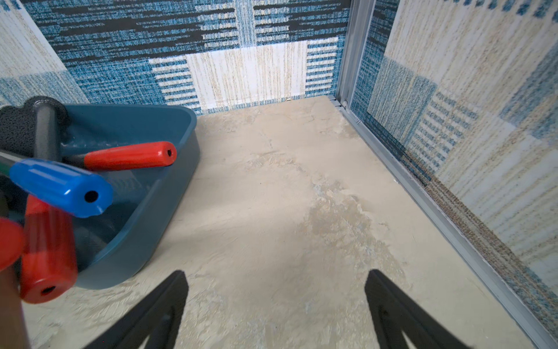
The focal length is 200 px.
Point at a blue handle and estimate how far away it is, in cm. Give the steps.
Position in the image: (72, 189)
Endpoints: (53, 206), (68, 165)
Span in pixels = √((68 − 53)² + (206 − 165)²) = 44 px
Actual span ≈ 2.7 cm
Distance = focal length × actual span ÷ span in pixels = 200 × 2.7 ÷ 44 = 12.3 cm
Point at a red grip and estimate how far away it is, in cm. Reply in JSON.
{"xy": [155, 154], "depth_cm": 20.8}
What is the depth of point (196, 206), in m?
0.278
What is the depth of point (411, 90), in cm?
32.0
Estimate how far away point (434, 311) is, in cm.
19.3
